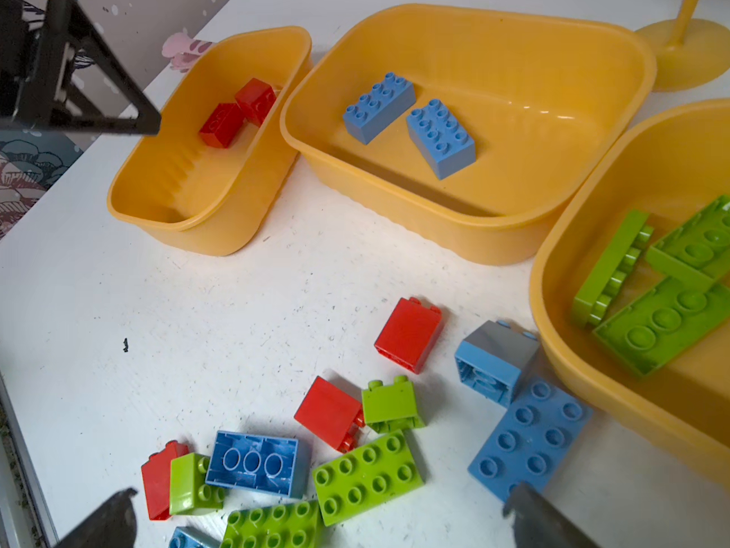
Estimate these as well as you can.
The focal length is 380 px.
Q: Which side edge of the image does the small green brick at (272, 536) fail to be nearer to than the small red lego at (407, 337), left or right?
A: right
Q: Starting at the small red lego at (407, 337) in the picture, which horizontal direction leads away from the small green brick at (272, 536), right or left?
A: right
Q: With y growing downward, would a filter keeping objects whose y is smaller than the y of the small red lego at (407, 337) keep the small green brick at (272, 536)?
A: no
